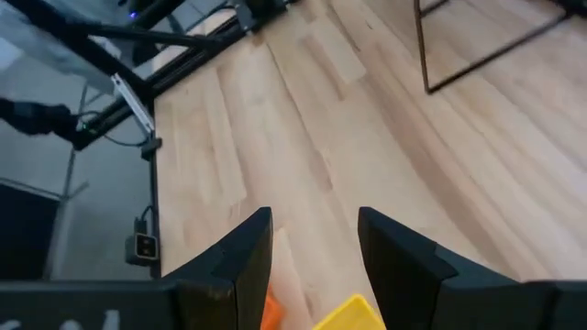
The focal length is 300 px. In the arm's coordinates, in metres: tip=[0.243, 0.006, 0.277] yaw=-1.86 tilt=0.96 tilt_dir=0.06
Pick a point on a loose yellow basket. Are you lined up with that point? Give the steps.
Loose yellow basket: at (353, 314)
Where the gripper would land if lowered straight down: (414, 298)
Gap right in the picture ~ -0.064 m
Gap up in the picture ~ -0.017 m
Picture right, in the arm's axes = (cos(yaw), sin(yaw)) = (cos(-1.86), sin(-1.86)) = (-0.285, -0.958)
Picture up, in the arm's axes = (-sin(yaw), cos(yaw)) = (0.958, -0.285)
Move = gap right * picture right + gap up * picture up = -0.064 * (-0.285, -0.958) + (-0.017) * (0.958, -0.285) = (0.002, 0.066) m
Target = tip + move = (0.243, 0.006) + (0.002, 0.066) = (0.245, 0.072) m
Distance to move = sqrt(0.002**2 + 0.066**2) = 0.066 m
Lined up (within 0.02 m)? 0.066 >= 0.02, so no
